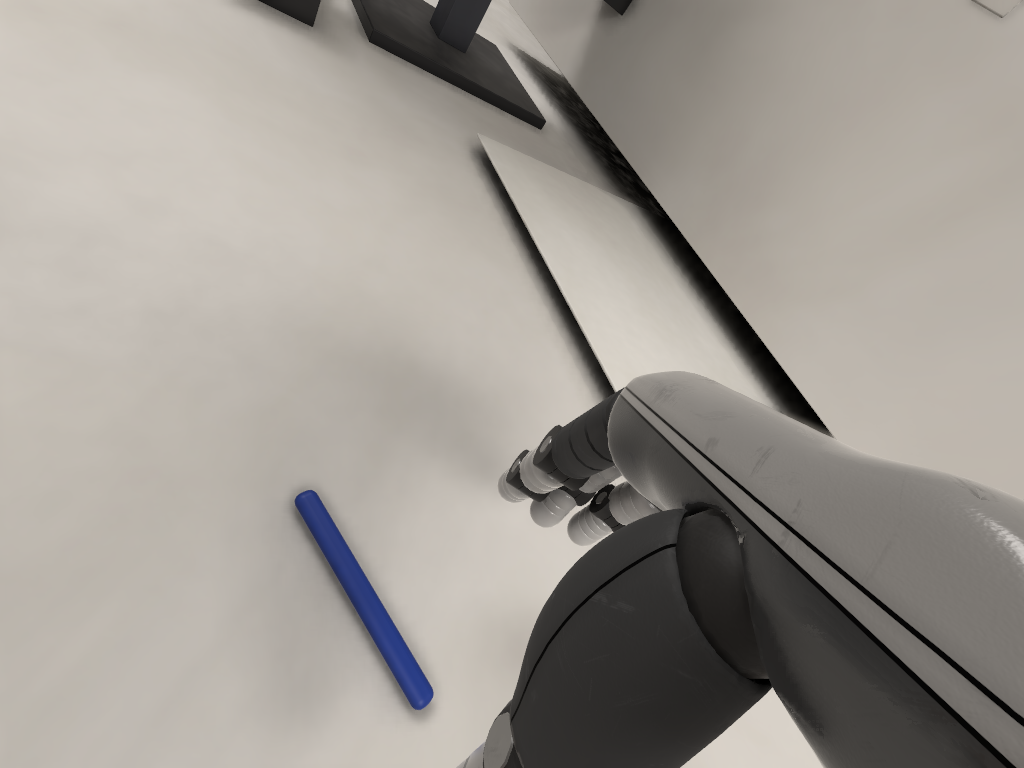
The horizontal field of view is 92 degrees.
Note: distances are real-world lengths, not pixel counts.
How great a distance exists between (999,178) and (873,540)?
0.71m

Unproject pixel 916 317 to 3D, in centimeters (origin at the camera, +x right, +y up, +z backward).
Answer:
(48.3, 7.9, -58.8)

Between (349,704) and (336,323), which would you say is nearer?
(349,704)

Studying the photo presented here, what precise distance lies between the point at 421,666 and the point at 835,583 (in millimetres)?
247

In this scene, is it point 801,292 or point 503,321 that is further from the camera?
point 801,292

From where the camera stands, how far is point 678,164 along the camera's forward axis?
84.1cm

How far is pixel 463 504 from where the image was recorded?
1.122 feet

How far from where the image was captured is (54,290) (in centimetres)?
27.3

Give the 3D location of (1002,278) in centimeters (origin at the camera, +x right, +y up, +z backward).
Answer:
(53.1, 11.4, -53.3)

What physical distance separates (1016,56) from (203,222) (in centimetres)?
82.4

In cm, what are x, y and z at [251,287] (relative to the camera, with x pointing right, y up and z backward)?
(-18.5, 6.9, -35.0)

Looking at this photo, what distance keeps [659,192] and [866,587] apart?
0.90 meters

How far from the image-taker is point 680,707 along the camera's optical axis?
0.09 m

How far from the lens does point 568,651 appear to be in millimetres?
101

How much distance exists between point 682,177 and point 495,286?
0.49 meters

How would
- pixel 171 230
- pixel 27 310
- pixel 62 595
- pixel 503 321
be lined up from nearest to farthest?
pixel 62 595, pixel 27 310, pixel 171 230, pixel 503 321

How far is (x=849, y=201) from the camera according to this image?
0.65 m

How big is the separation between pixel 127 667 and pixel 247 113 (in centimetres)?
46.9

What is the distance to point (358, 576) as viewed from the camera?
0.865 feet

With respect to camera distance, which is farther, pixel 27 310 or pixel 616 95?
pixel 616 95

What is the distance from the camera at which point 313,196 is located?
0.45 meters

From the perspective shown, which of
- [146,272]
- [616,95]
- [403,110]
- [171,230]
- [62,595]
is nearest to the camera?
[62,595]

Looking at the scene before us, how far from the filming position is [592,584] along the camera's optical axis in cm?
10.2
